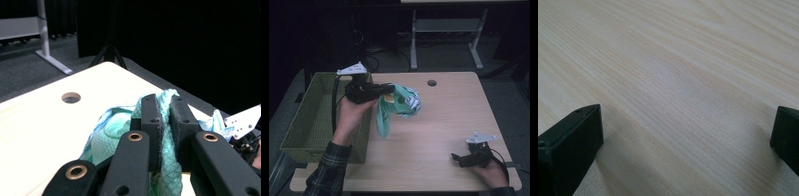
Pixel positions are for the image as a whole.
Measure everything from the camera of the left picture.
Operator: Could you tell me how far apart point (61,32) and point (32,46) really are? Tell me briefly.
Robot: The distance from point (61,32) to point (32,46) is 0.44m.
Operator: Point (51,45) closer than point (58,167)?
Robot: no
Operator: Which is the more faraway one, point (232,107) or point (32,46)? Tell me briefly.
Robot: Given point (232,107) and point (32,46), the farther one from the lens is point (32,46).
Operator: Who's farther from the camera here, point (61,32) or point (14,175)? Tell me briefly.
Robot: Comparing how far point (61,32) and point (14,175) are from the camera, the farther is point (61,32).
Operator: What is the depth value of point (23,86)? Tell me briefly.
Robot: In camera coordinates, point (23,86) has a depth of 1.50m.
